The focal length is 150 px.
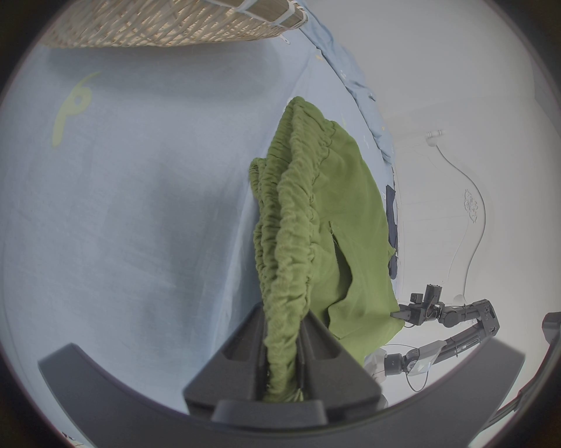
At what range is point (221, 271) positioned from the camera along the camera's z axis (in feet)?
0.27

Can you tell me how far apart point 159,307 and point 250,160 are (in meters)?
0.11

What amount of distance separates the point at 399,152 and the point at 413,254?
0.87 metres

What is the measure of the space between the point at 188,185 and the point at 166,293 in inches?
2.29

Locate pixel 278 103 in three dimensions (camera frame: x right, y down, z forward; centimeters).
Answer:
(-0.2, -12.6, 13.3)

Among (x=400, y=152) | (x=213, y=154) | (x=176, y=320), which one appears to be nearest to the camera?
(x=176, y=320)

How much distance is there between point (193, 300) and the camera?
0.07 metres

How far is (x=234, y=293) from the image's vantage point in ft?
0.29

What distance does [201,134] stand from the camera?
79mm

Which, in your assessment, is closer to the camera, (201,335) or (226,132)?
(201,335)

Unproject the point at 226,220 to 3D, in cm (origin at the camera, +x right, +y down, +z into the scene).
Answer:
(-3.3, -0.2, 8.9)

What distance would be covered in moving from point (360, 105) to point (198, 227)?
0.75 meters

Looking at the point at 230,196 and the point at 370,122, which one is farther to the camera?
the point at 370,122

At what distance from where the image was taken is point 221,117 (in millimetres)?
89

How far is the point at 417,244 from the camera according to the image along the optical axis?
0.77 m

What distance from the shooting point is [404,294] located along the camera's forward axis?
734mm

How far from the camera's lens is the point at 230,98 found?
0.310 feet

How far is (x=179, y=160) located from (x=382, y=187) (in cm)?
67.2

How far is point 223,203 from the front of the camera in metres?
0.09

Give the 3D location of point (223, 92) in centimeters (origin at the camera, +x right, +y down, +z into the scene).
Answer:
(-4.4, -10.2, 9.0)

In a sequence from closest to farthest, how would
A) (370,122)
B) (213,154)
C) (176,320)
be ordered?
1. (176,320)
2. (213,154)
3. (370,122)

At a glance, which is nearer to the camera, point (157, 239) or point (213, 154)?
point (157, 239)

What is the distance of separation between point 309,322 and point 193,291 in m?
0.06
